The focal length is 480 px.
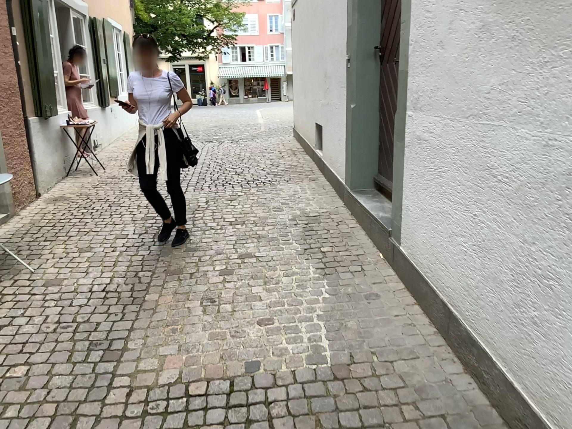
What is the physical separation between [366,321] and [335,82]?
308 cm

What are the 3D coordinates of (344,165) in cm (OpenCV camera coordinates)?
(64, -51, 488)

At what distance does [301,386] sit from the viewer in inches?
84.0

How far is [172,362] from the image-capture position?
7.75 ft

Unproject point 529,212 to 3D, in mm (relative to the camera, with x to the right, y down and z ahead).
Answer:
(851, -8, 1631)

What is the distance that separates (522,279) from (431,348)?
796 millimetres

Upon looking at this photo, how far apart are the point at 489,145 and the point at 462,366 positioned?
102cm

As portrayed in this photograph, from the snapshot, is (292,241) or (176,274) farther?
(292,241)

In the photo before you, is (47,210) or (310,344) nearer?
(310,344)

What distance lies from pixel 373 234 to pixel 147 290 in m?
1.72

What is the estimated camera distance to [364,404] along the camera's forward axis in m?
2.00

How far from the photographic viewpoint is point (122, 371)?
231 cm

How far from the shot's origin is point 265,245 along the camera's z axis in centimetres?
377

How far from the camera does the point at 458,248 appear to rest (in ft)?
7.33

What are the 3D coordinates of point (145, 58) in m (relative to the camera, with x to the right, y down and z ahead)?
(-1.05, -1.20, 3.66)

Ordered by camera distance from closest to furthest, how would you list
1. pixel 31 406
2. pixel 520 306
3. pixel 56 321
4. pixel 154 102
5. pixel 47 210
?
pixel 520 306
pixel 31 406
pixel 56 321
pixel 154 102
pixel 47 210

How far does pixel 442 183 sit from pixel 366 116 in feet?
7.14

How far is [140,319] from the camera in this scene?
2.77m

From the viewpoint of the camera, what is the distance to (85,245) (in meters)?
3.90

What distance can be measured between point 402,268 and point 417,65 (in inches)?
47.9

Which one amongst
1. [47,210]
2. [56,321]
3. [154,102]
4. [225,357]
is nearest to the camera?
[225,357]

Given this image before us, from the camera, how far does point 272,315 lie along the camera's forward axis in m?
2.73

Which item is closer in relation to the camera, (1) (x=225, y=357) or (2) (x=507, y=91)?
(2) (x=507, y=91)
